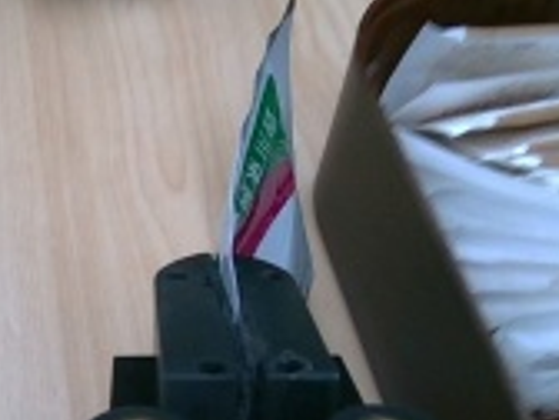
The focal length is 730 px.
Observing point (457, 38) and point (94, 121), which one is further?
point (94, 121)

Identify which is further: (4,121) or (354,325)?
(4,121)

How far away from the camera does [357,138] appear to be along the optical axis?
0.642 ft

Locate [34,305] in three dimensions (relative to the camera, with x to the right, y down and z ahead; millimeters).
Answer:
(-72, 28, 203)

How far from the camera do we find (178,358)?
0.08 m

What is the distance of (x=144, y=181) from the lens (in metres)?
0.24

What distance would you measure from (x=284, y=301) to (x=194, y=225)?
0.428ft

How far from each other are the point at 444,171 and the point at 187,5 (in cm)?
15.2

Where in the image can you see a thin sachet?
[267, 165]

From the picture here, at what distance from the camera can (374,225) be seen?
0.19 m

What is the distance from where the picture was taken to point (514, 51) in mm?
227

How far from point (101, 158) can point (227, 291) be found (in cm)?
14.6

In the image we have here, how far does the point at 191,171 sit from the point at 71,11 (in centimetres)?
9.4

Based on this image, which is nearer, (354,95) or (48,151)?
(354,95)

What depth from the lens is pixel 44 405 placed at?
7.32 inches

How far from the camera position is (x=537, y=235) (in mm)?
180

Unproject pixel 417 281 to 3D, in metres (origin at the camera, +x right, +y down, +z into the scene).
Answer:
(0.031, 0.017, 0.173)

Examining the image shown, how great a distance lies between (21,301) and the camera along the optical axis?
0.20m
